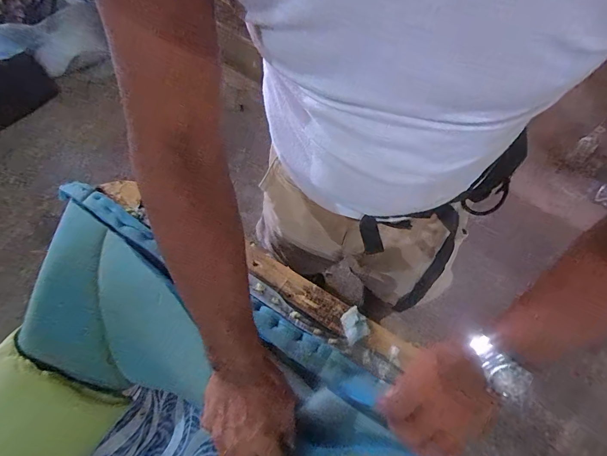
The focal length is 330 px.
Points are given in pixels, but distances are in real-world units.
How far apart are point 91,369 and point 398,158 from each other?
74.9 cm

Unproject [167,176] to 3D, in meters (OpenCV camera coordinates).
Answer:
(-0.123, -0.047, 0.301)

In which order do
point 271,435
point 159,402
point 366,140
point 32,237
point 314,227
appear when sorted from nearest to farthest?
point 366,140 → point 271,435 → point 314,227 → point 159,402 → point 32,237

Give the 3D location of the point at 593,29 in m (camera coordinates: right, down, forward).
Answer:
(0.148, -0.102, 0.172)

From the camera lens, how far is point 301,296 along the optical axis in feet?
1.697

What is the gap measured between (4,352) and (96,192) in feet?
1.275

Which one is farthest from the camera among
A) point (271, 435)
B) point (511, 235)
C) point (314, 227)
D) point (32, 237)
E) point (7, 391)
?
point (32, 237)

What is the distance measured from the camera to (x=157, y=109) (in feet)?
0.911

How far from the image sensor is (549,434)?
1009 mm

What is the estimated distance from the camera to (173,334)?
87.2 cm

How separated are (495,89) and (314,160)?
0.191 m

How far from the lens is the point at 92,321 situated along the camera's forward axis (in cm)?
67.2

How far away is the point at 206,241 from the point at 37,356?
0.609 metres

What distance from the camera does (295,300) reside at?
51.5 cm

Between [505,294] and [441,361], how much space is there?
1023mm

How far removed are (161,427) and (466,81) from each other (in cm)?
100.5

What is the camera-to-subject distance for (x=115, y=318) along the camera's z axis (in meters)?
0.717

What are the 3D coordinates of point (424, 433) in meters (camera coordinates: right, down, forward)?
(0.120, 0.205, 0.333)

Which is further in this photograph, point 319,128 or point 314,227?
point 314,227

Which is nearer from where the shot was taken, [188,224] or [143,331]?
[188,224]

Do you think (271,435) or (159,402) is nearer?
(271,435)

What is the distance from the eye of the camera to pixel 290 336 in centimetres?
46.9

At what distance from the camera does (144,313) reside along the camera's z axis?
31.16 inches
